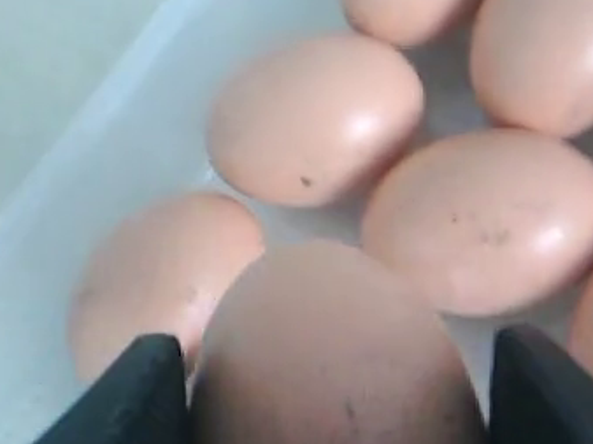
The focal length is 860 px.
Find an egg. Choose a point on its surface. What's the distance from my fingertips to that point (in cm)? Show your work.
Where the fingertips would meet: at (337, 396), depth ~ 12.0 cm
Egg: at (341, 437), depth ~ 9.6 cm
Forward = object depth - fingertip depth = 9.6 - 12.0 = -2.4 cm
Right of the fingertips ~ 0.0 cm
Down from the fingertips ~ -0.2 cm
Straight-line distance = sqrt(forward**2 + right**2 + down**2) = sqrt((-2.4)**2 + 0.0**2 + (-0.2)**2) = 2.4 cm
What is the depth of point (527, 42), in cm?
18.8
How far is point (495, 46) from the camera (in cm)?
18.9
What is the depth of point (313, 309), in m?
0.105
